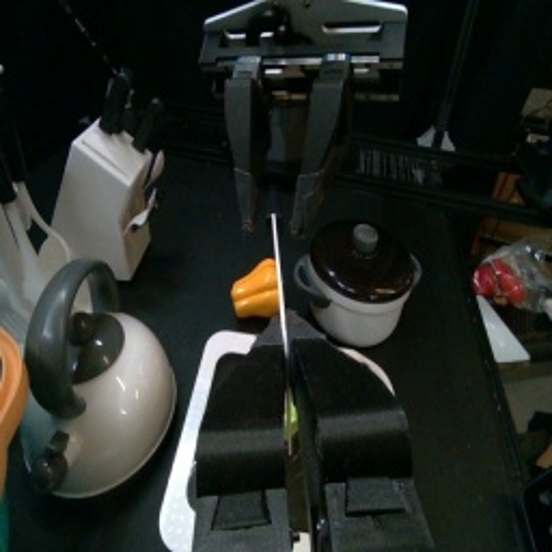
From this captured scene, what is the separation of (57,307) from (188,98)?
0.806 metres

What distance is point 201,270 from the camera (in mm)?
480

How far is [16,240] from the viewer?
310 millimetres

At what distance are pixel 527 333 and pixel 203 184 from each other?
0.702m

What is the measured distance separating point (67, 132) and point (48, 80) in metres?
0.085

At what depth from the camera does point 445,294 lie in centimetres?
47.2

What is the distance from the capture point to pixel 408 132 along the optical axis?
2.859 ft

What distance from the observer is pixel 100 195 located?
0.393m

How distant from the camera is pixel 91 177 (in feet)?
1.264

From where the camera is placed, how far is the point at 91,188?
0.390m

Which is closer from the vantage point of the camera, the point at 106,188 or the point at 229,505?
the point at 229,505

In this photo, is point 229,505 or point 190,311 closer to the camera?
point 229,505

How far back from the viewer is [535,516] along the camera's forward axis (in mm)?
277

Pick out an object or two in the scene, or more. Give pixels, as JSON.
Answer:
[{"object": "knife", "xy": [281, 326]}]

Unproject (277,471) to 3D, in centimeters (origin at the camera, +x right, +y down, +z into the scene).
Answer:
(0.0, 3.0, 7.0)

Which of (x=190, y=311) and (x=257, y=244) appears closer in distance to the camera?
(x=190, y=311)

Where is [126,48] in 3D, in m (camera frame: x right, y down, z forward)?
(-0.415, -0.479, 0.928)

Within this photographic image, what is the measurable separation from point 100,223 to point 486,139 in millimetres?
838
